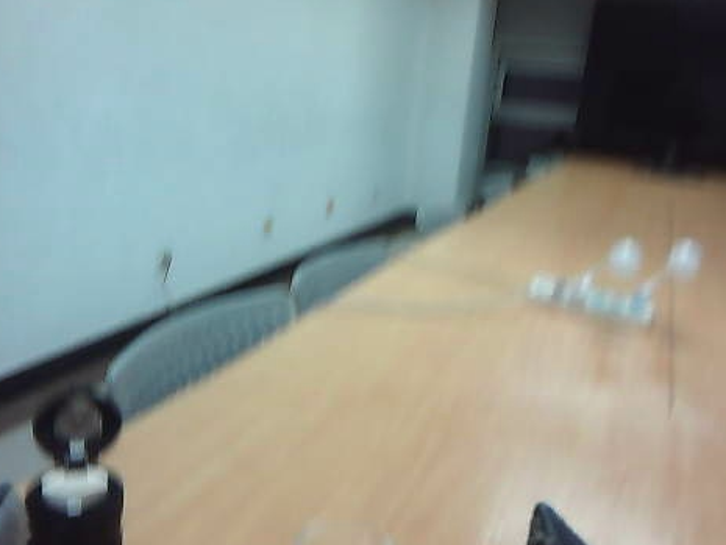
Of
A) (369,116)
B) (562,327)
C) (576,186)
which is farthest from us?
(369,116)

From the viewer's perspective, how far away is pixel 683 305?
6.114 feet

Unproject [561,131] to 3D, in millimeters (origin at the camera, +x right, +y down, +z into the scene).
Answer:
(1648, -1171, 5926)

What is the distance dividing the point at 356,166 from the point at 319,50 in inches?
40.59

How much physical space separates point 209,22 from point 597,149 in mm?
3642

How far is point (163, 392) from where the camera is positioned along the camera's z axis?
1.12 metres

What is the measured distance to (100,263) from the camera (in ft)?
9.70

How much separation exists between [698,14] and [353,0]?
2.57 meters

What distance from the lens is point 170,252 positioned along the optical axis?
3.37 meters

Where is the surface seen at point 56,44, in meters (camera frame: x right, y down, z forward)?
(-1.107, -0.824, 2.496)

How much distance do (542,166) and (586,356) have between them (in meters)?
3.90

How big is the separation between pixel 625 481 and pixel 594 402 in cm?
25.3

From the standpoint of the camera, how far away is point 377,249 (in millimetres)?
2009

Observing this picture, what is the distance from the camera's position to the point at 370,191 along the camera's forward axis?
211.49 inches

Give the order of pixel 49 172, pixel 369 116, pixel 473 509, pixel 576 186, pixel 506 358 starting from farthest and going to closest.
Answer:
1. pixel 369 116
2. pixel 576 186
3. pixel 49 172
4. pixel 506 358
5. pixel 473 509

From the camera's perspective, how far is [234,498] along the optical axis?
33.54 inches

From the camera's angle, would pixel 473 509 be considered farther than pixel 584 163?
No

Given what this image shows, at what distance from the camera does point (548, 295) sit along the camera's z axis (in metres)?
1.76

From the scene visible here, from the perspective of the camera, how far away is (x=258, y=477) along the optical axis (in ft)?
2.95

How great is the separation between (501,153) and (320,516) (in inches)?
225.35

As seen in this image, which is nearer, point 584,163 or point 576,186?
point 576,186

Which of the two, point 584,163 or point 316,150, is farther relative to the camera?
point 584,163

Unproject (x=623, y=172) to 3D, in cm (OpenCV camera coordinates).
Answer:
(183.3, -70.7, 505.6)
